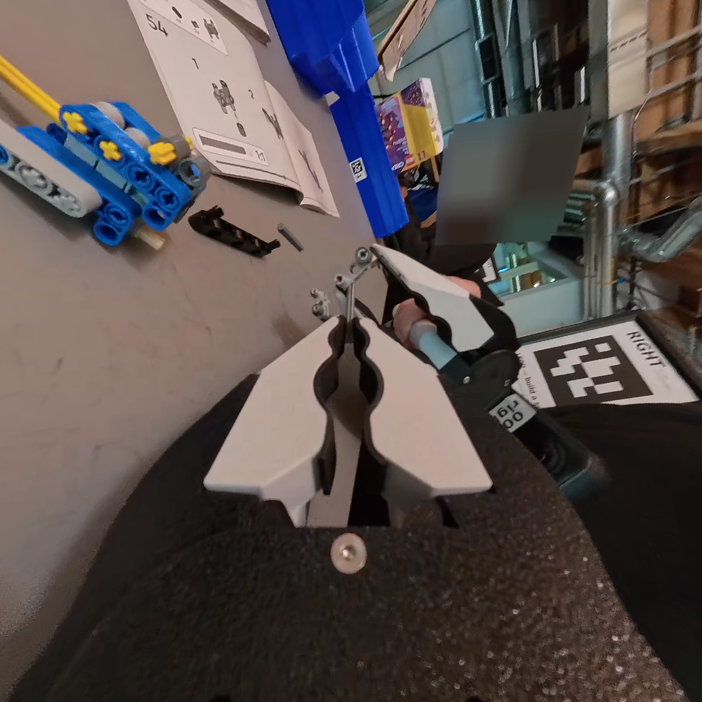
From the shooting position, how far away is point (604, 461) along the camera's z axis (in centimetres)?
24.9

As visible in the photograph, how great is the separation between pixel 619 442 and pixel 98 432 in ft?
1.210

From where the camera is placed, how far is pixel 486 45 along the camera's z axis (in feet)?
16.323

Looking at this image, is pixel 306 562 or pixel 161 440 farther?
pixel 161 440

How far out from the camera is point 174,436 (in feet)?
0.340

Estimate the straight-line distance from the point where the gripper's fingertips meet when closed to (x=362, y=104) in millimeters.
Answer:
659

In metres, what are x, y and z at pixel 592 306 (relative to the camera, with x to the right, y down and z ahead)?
(2.826, -0.523, 3.441)

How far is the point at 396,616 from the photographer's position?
4.3 centimetres

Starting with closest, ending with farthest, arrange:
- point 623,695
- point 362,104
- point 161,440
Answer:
point 623,695
point 161,440
point 362,104

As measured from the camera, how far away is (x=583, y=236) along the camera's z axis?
11.531 feet

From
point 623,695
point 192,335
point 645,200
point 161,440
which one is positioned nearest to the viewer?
point 623,695

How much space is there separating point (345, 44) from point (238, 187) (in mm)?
509

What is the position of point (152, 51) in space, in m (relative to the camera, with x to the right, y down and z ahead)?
(-0.096, -0.144, 0.142)

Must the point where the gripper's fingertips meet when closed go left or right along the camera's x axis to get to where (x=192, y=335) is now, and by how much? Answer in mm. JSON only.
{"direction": "left", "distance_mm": 66}

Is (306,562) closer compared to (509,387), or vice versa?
(306,562)

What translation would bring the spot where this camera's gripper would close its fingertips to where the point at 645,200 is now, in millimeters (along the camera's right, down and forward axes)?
(3233, -1639, 3085)

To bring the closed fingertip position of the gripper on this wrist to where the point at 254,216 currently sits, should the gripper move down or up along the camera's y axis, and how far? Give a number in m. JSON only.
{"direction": "up", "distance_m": 0.074}

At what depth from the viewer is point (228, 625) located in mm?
42

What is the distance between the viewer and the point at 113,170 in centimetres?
8.9

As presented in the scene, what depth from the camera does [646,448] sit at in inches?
10.02

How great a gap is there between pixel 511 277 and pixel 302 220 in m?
5.390

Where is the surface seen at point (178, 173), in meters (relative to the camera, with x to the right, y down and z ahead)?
(-0.053, -0.055, 0.091)

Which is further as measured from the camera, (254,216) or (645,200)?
(645,200)

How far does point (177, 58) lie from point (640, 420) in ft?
1.486

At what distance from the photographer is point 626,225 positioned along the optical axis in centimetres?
303.4

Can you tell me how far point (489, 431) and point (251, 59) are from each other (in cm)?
28.7

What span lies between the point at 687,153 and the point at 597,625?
463.5 cm
